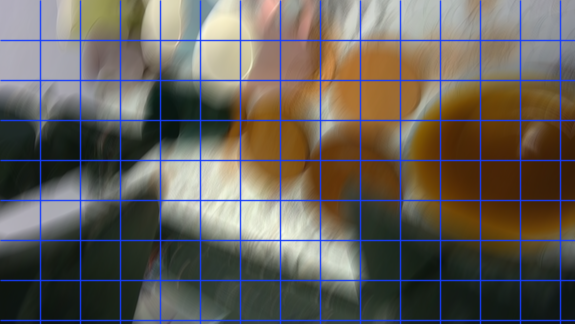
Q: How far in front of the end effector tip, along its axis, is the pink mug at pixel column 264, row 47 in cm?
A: 16.0 centimetres
